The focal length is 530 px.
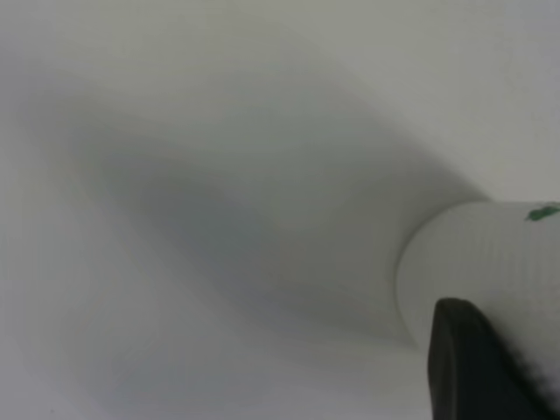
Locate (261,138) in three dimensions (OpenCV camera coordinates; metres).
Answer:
(-0.010, -0.030, 0.208)

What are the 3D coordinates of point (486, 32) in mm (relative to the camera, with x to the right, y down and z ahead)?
(80, -73, 215)

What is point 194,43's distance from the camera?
0.20 m

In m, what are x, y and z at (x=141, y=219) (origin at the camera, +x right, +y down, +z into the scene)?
(-0.055, 0.001, 0.204)

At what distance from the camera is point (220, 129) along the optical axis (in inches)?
8.11

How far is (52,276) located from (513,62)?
0.20 meters

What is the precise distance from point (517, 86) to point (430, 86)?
0.117 ft

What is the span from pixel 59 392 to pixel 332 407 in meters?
0.11

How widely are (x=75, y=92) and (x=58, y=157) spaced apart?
0.03 metres

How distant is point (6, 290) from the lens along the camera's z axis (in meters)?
0.20

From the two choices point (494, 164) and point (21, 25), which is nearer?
point (21, 25)

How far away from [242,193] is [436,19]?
103 millimetres

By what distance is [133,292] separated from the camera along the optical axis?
0.20 metres

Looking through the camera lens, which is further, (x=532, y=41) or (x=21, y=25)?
(x=532, y=41)

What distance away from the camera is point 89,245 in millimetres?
203

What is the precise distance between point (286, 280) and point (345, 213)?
0.04 metres

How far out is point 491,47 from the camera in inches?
8.50

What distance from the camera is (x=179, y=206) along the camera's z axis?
0.21 meters

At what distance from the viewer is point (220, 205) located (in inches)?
8.16

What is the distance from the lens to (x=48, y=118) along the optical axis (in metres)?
0.20
